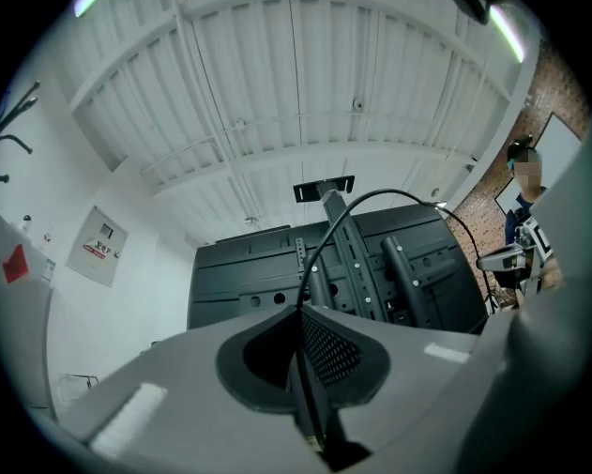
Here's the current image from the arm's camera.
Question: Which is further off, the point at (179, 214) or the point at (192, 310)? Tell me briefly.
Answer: Probably the point at (179, 214).

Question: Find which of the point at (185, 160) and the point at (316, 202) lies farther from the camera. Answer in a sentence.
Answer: It would be the point at (316, 202).

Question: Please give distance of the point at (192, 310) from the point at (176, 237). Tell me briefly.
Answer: 7.0 feet

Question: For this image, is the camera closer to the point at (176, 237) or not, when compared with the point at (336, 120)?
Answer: nope

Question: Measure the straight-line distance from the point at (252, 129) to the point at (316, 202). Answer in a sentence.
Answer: My estimate is 4.5 feet.

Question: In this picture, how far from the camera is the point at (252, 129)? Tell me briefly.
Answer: Estimated at 3.9 feet.

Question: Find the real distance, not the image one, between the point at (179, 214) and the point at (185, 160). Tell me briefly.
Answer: Looks like 3.3 feet.

